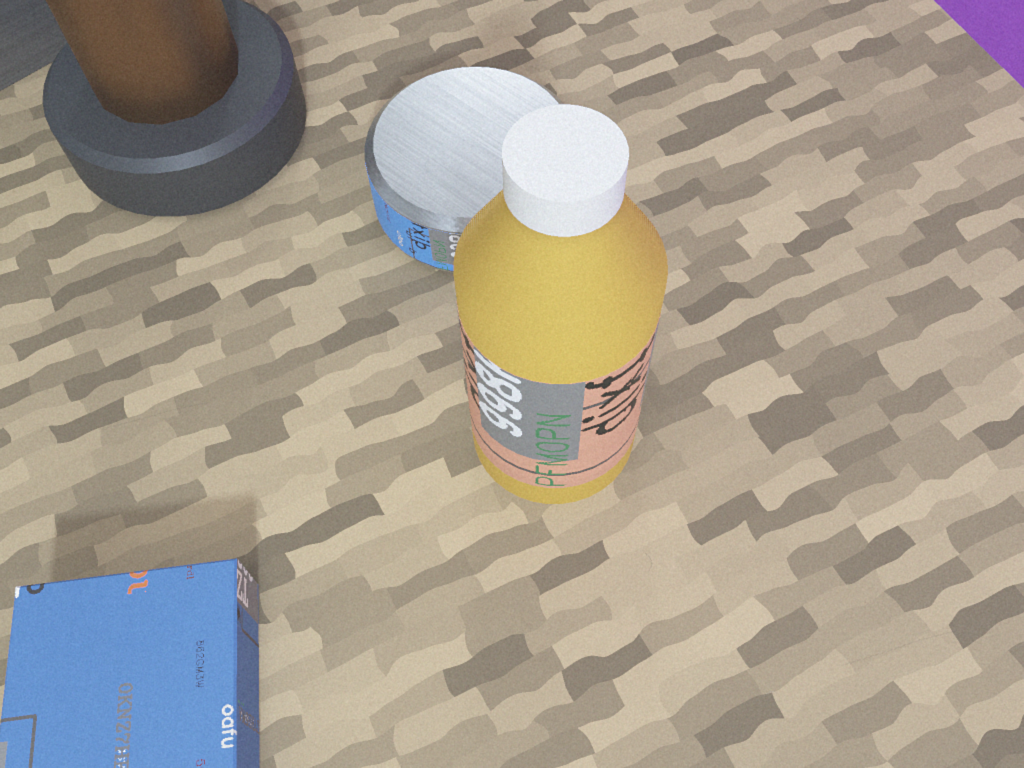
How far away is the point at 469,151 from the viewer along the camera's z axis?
1.263ft

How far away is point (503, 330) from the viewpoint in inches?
10.31

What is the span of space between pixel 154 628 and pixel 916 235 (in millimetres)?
321

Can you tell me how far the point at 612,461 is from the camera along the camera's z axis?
33.7cm

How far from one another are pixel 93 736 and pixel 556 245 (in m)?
0.195

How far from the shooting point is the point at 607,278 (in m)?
0.252

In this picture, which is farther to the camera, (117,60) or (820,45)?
(820,45)

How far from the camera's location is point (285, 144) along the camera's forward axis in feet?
1.369

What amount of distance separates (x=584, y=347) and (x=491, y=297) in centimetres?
2.8

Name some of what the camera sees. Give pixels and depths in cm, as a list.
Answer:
- bottle (558,308): 25.4 cm

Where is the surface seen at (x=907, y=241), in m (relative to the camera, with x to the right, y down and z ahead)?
(0.160, -0.058, 0.404)

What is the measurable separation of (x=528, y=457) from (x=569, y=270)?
9.0 centimetres

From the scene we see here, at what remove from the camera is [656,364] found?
37.9 cm

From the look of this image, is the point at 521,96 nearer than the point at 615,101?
Yes

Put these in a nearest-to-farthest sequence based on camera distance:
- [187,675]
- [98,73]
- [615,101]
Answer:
[187,675] → [98,73] → [615,101]

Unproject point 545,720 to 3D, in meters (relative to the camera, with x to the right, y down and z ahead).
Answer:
(0.011, 0.107, 0.317)

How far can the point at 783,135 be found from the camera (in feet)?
1.417

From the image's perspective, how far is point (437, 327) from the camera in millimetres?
388
